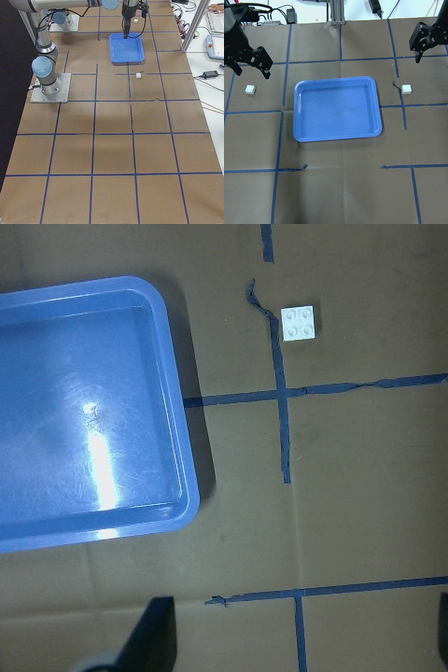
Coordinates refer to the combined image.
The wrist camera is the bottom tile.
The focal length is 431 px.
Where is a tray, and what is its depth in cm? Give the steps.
Position in the image: (179, 411)
Edges: (52, 287), (88, 542)
Span in pixels = sqrt((88 - 52)^2 + (542 - 287)^2) = 258 px
Actual span ≈ 26.6 cm
Distance from the camera = focal length * actual span / span in pixels = 431 * 26.6 / 258 = 44.4 cm
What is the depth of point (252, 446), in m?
0.481
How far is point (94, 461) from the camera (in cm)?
48.2
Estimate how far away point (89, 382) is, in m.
0.464
